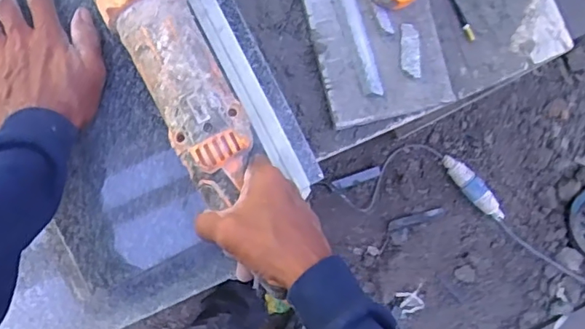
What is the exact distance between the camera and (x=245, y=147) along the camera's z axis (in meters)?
0.453

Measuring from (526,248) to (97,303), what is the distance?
1.051 m

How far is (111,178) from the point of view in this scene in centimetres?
50.8

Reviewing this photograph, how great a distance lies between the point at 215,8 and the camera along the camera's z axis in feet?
1.708

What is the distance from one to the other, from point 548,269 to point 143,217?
3.534 feet

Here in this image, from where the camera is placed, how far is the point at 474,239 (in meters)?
1.279

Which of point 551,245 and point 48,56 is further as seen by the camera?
point 551,245

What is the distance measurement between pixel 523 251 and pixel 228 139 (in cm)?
104.4

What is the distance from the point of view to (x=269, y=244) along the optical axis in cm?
40.7

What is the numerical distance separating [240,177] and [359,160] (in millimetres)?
841

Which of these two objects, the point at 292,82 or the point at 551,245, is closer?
the point at 292,82

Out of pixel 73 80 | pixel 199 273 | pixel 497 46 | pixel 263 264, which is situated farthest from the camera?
pixel 497 46

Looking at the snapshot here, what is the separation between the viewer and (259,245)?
408mm

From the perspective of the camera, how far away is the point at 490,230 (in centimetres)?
127.0

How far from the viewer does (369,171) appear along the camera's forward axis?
1281 mm

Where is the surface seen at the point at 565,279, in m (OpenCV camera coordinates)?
(0.636, 0.269, 1.258)

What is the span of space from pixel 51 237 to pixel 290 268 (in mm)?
260

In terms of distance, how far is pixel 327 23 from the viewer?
55.8 cm

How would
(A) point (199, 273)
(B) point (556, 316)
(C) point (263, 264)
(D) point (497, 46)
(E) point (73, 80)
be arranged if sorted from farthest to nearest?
(B) point (556, 316)
(D) point (497, 46)
(A) point (199, 273)
(E) point (73, 80)
(C) point (263, 264)

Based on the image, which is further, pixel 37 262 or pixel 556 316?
pixel 556 316

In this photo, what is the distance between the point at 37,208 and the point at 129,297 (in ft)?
0.469

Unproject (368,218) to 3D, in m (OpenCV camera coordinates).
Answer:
(0.184, 0.131, 1.303)

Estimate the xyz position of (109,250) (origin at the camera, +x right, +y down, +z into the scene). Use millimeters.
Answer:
(-171, 80, 504)
